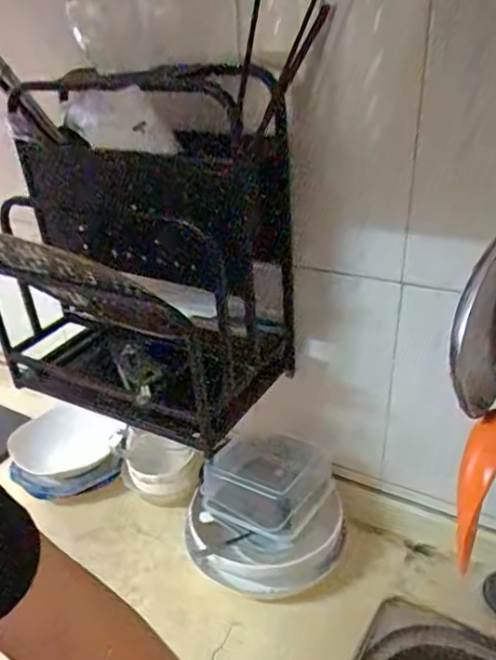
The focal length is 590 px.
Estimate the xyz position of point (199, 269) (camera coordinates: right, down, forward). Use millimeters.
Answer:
(-59, -73, 731)

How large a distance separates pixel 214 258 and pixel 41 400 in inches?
26.24

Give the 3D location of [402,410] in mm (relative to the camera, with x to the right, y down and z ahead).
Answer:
(205, 109, 802)

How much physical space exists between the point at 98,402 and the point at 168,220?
0.243 m

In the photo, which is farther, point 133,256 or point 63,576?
point 133,256

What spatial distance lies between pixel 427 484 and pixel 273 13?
1.979 ft

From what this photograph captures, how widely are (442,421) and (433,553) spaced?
192 millimetres

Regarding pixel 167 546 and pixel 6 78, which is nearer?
pixel 6 78

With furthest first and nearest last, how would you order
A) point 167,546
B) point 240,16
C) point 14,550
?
point 167,546 > point 240,16 > point 14,550

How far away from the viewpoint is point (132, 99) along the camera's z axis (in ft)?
2.120

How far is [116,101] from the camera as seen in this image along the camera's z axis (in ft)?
2.122

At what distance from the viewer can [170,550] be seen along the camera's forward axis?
32.65 inches

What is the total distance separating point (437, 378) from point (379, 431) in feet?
0.409

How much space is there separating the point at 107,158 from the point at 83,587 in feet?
1.676

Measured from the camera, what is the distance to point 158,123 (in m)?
0.658

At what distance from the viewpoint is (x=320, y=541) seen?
0.758 m

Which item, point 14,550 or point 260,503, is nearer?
point 14,550

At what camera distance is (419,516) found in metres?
0.821

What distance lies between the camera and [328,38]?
721mm

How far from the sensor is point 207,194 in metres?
0.681

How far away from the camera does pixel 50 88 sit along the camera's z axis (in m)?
0.746

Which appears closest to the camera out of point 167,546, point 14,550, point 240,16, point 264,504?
point 14,550

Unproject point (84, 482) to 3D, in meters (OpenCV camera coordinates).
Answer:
(-0.264, 0.247, 0.926)
